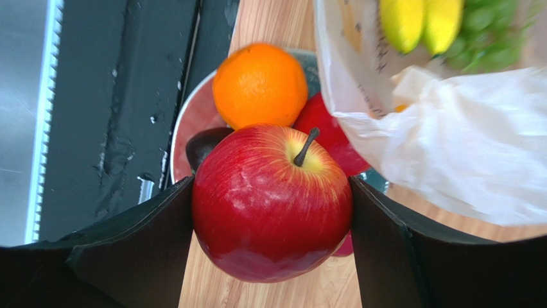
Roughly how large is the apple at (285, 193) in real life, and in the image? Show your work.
Real size ≈ 7.4 cm
Endpoints: (199, 244), (336, 163)
Size in pixels = √((336 − 199)² + (244 − 163)²) = 159 px
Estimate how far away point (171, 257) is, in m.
0.113
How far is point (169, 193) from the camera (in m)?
0.120
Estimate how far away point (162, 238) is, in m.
0.103
